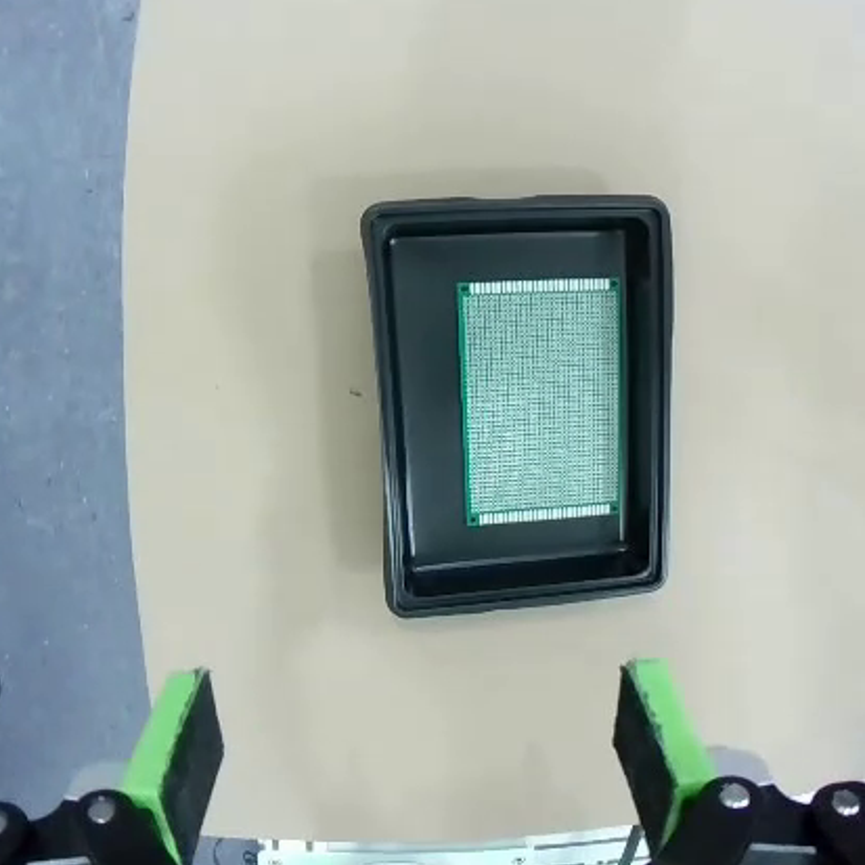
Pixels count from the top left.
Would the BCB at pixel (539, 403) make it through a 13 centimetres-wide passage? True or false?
True.

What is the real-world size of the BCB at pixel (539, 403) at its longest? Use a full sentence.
The real-world length of the BCB at pixel (539, 403) comes to approximately 11.9 centimetres.

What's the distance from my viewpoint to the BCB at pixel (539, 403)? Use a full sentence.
The BCB at pixel (539, 403) sits 36.1 centimetres from the camera.

